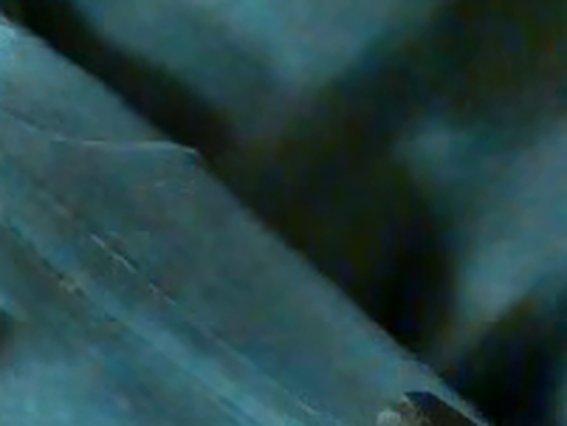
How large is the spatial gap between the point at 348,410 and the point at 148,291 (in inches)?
1.30

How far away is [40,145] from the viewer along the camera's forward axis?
0.13 metres

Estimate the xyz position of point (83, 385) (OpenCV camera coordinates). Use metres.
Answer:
(-0.031, 0.027, 0.143)

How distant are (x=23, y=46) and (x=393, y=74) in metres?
0.05

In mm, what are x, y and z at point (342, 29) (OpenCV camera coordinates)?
(8, -24, 124)

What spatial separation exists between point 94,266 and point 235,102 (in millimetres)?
33

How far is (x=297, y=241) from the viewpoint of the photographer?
14.3 centimetres

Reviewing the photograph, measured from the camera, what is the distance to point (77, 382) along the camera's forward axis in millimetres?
143

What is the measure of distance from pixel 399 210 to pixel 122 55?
45 millimetres

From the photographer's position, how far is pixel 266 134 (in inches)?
5.31

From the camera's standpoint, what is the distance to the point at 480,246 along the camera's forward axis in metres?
0.14

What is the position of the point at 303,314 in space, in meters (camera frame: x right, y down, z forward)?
(0.002, 0.014, 0.136)

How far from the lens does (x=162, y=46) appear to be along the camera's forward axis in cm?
13.0

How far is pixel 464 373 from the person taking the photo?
0.14 metres

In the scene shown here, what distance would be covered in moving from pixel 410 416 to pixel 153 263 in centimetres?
5.4

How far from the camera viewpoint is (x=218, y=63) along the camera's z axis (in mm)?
130

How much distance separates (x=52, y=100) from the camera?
0.13 metres
